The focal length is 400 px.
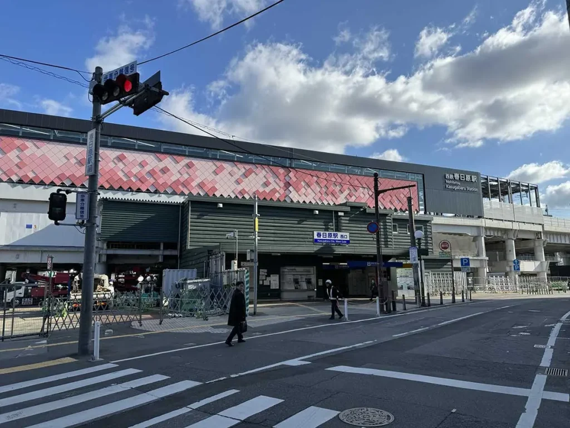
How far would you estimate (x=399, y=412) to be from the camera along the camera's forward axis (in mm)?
5449

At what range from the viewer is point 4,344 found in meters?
12.2

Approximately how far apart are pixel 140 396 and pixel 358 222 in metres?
24.9

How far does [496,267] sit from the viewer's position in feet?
203

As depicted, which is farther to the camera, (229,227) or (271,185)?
(271,185)

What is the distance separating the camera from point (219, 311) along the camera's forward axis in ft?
64.6

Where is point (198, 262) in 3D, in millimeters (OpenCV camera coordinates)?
(-5532, 3113, 25766)

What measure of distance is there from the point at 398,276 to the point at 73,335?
23.6m

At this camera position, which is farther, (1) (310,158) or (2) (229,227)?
(1) (310,158)

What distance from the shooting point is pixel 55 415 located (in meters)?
5.71

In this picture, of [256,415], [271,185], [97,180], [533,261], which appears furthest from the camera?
[533,261]

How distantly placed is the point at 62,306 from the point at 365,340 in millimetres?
11944

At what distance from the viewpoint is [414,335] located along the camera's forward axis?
12641mm

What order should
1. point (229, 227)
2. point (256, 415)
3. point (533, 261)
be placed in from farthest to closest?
point (533, 261), point (229, 227), point (256, 415)

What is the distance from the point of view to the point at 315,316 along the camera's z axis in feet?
62.0

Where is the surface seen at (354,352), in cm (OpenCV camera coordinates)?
(171, 342, 995)

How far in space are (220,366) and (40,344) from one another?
7009 mm

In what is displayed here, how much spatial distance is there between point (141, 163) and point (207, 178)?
19.3ft

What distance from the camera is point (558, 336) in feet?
39.7

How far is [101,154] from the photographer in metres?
34.0

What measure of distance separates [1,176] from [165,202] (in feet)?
40.6

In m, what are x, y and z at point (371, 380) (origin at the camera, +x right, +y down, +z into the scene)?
(1.51, 2.92, 7.07)

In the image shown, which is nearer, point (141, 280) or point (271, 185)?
point (141, 280)
